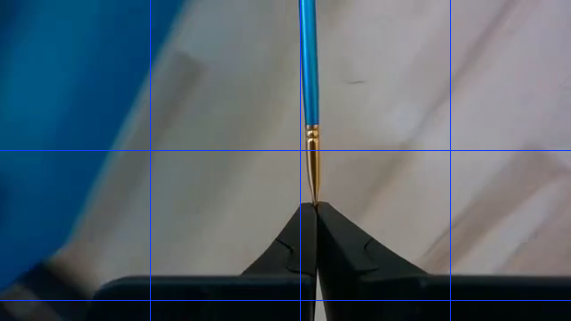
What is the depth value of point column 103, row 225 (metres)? 0.221 m
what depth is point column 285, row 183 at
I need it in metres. 0.202 m
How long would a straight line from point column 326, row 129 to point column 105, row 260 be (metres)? 0.198 m
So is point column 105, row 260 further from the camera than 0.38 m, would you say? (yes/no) no
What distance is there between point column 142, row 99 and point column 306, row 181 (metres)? 0.130 m
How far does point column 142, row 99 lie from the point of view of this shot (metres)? 0.205 m
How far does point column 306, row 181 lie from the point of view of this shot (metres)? 0.200 m
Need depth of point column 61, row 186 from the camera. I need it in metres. 0.187 m
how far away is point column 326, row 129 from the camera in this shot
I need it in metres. 0.195 m
